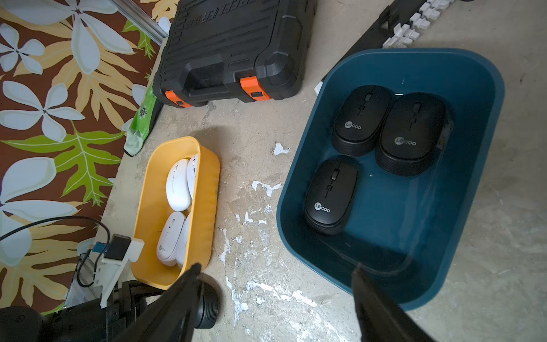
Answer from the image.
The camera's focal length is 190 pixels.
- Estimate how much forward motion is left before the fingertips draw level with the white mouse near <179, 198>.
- 10 in
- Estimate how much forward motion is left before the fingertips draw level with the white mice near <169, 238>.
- 9 in
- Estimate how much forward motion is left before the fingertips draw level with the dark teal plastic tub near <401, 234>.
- 4 in
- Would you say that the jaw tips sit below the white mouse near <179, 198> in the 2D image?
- Yes
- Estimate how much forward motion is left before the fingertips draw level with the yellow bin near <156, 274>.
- 7 in
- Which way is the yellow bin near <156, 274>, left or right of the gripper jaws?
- Left
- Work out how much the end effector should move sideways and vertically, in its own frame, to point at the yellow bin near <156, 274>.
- Left: 8 in, down: 9 in
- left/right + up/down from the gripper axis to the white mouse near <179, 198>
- Left: 7 in, down: 5 in
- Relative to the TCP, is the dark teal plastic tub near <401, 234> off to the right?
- Yes
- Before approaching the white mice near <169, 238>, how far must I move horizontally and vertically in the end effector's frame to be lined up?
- Left: 8 in, down: 7 in
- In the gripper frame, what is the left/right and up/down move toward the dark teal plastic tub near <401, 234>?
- Right: 6 in, down: 3 in
